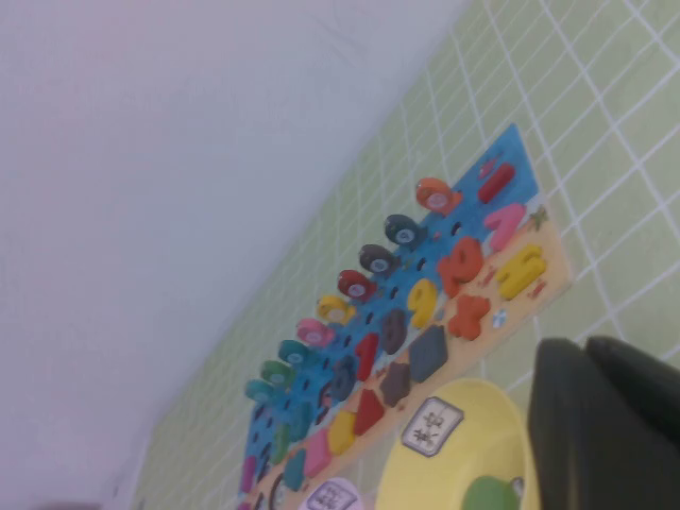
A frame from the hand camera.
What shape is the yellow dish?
round
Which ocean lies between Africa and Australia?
The Indian Ocean lies between Africa and Australia.
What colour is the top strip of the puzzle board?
blue
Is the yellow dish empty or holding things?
The yellow dish is holding a few things.
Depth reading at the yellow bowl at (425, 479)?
38.3 centimetres
